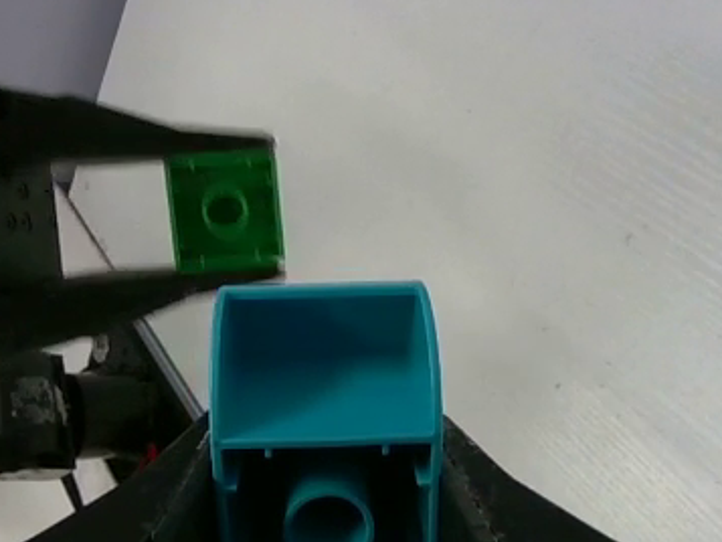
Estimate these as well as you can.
Order the teal lego seen at (324, 365) and the spot at (134, 100) by distance to the camera: which is closest?
Answer:
the teal lego seen at (324, 365)
Between the spot at (555, 39) and the spot at (108, 203), what's closest to the camera?
Answer:
the spot at (555, 39)
Is the spot at (534, 304) nearer to the point the photo was taken from than the spot at (63, 405)? Yes or no?
Answer:
yes
is the spot at (644, 286) closer than 0.4m to the camera
Yes or no?
Answer:
yes
Determine the distance from the spot at (534, 304) to the teal lego seen at (324, 365). Round it.
Answer:
0.24m
How much distance separates the camera from the spot at (452, 98)? Round it.
Answer:
0.39m
